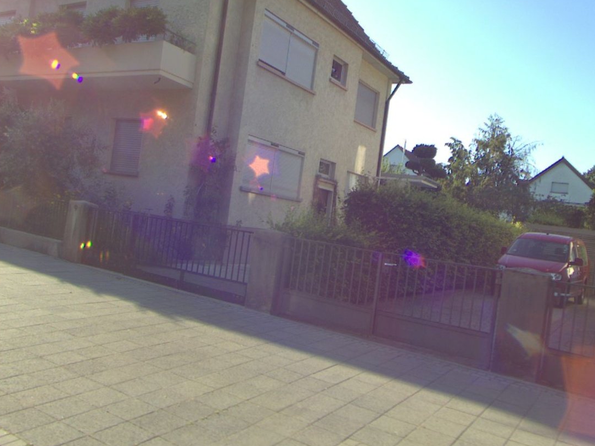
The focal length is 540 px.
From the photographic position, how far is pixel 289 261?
25.2ft

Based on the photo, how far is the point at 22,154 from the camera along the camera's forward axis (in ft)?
38.2

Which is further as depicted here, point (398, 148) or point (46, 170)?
point (398, 148)

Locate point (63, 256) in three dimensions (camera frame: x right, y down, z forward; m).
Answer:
(-4.31, 0.59, 10.08)

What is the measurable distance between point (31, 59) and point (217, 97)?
5.46 m

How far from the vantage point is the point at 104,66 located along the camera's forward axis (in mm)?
12869

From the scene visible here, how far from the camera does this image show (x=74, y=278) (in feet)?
27.4

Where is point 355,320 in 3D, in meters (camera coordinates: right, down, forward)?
(0.74, 1.19, 6.87)

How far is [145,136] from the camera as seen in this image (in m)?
13.5

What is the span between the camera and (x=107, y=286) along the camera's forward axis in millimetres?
8067

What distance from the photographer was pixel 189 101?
1275 centimetres

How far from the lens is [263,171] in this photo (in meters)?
14.4

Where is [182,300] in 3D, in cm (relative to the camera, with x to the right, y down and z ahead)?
(-162, 106, 771)

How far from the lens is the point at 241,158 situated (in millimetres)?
13478

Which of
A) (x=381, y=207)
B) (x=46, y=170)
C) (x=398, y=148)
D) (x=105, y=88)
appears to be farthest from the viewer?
(x=398, y=148)

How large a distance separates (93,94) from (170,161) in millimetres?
3596

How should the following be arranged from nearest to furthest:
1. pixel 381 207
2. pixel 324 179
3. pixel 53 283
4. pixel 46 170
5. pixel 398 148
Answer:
1. pixel 53 283
2. pixel 381 207
3. pixel 46 170
4. pixel 324 179
5. pixel 398 148

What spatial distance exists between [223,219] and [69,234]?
413 centimetres

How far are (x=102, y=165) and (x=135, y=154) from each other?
1259 millimetres

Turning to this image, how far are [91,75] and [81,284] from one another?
6.90 meters

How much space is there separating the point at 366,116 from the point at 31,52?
11105 mm

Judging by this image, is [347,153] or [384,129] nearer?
[347,153]
